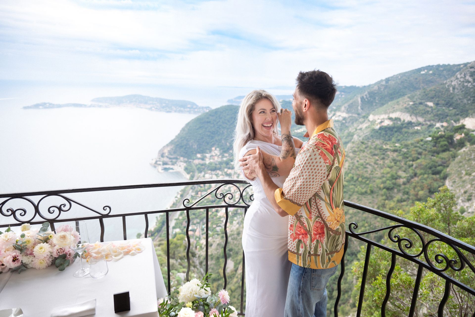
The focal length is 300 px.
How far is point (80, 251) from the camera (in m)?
1.472
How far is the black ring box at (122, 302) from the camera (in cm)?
126.2
